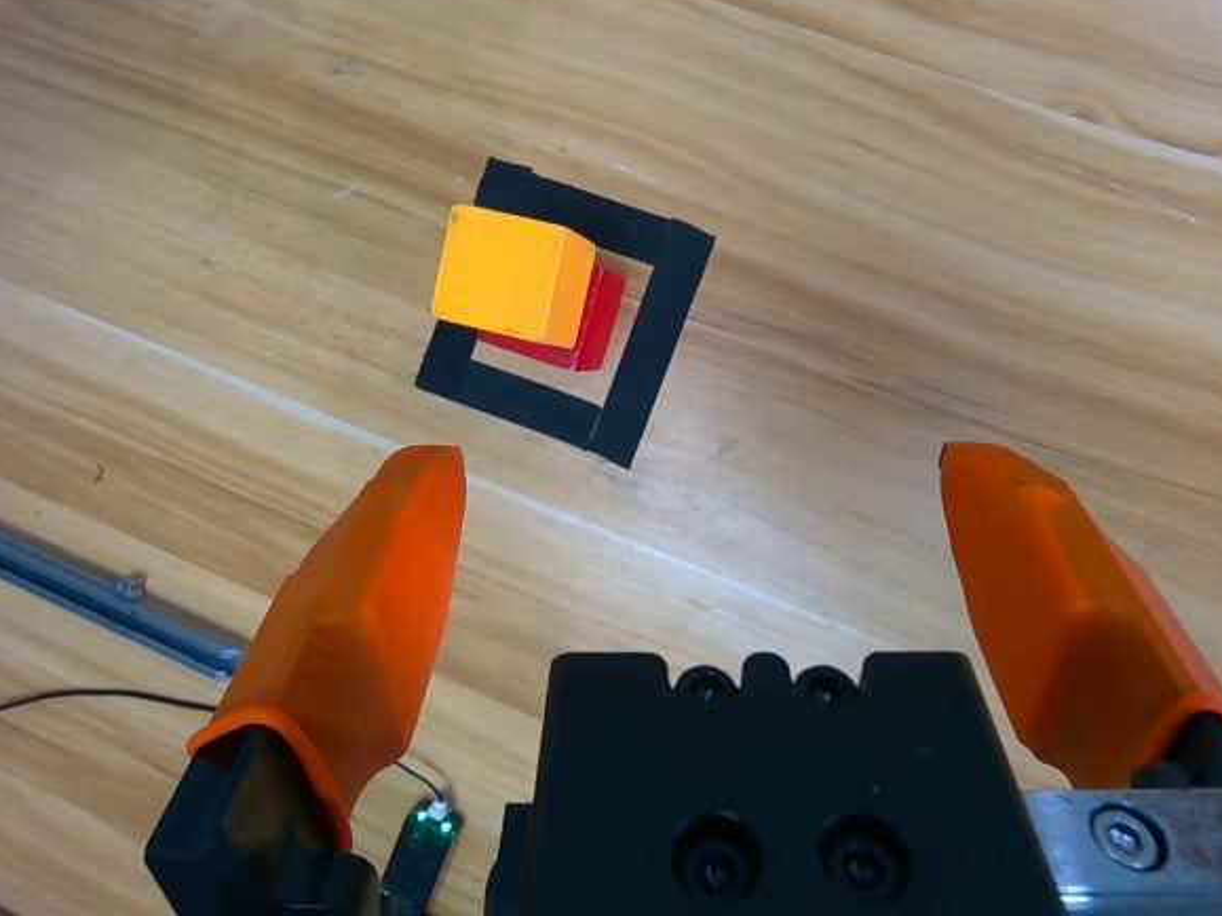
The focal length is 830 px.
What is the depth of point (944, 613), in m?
0.33
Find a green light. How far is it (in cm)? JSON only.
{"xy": [446, 826], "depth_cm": 36.4}
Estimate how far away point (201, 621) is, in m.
0.39
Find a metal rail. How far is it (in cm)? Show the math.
Position in the image: (102, 602)
Edge pixels: (103, 623), (126, 575)
Apparent size = sqrt((126 - 103)^2 + (623 - 575)^2) = 53 px
Physical size ≈ 2.3 cm
Depth = focal length * physical size / apparent size = 830 * 2.3 / 53 = 36.0 cm
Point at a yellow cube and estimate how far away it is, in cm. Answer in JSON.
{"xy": [507, 273], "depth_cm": 26.8}
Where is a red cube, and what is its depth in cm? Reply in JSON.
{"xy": [602, 321], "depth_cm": 32.4}
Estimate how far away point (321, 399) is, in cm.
36.9
